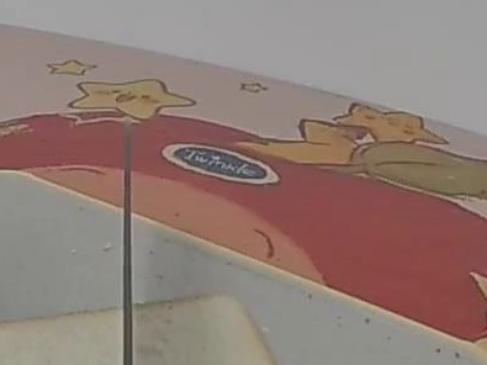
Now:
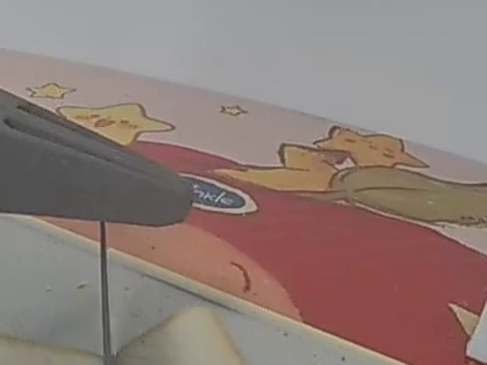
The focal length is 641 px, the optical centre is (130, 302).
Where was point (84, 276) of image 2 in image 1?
[108, 241]
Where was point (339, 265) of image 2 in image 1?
[361, 234]
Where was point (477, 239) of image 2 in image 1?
out of view
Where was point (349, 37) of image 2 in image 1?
[369, 15]
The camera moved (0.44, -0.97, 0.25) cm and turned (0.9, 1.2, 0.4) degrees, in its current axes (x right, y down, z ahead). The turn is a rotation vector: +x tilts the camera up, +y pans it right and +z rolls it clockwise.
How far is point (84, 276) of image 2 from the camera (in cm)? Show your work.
Same point in image 1: (108, 241)
Lens distortion: small
With the camera's turn undone = (108, 241) rotated by (-0.9, -1.2, -0.4) degrees = (94, 251)
Shift in y = 251 - 276 = -25 px
Pixels from centre = 251 - 302 = -51 px
Depth = (focal length * move down - pixels from centre * move ahead) / shift = (641 * (-0.97) - (-51) * 0.25) / (-25) = (-621.77 - (-12.75)) / (-25) = -609.02 / (-25) = 24.4 cm
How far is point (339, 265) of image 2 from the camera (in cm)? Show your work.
Same point in image 1: (361, 234)
Lens distortion: too large to triangulate
Estimated depth: about 26.8 cm
